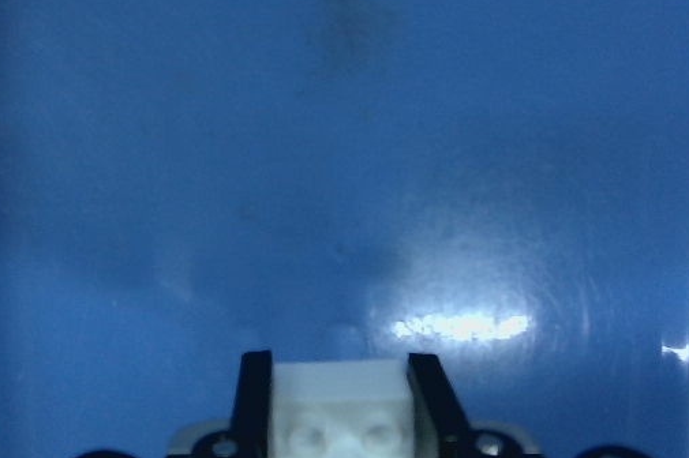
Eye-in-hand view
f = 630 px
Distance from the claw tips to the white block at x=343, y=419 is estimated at 2 centimeters.
